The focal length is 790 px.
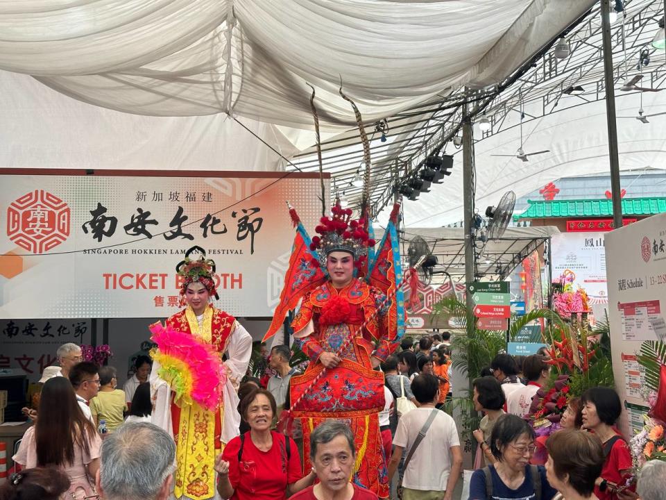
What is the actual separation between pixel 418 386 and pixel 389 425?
1977 mm

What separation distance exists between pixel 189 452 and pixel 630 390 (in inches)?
113

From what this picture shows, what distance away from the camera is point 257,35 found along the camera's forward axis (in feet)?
17.3

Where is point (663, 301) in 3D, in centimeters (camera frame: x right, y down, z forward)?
(172, 27, 412)

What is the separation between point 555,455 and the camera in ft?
9.81

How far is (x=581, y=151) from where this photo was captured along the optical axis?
20.6 m

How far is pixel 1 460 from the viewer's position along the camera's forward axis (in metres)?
6.26

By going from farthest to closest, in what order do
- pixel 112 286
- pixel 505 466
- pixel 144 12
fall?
1. pixel 112 286
2. pixel 144 12
3. pixel 505 466

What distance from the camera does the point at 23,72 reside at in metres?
5.09

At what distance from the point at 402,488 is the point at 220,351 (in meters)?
1.63

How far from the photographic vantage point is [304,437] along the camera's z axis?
5.19 m

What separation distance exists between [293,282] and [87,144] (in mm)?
4015

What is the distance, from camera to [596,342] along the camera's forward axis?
538 centimetres

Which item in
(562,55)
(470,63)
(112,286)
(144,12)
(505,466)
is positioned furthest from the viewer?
(562,55)

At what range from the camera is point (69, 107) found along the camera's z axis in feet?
28.0

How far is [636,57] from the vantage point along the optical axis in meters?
17.2

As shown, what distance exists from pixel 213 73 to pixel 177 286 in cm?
264

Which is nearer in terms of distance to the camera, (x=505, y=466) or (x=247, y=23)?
(x=505, y=466)

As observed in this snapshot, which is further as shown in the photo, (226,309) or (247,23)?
(226,309)

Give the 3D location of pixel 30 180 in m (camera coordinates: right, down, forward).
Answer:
(-3.08, -0.71, 8.10)

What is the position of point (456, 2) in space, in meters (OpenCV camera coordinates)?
(0.73, -1.47, 4.71)

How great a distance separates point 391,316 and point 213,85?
2504mm

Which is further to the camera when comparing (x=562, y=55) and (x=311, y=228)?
(x=562, y=55)
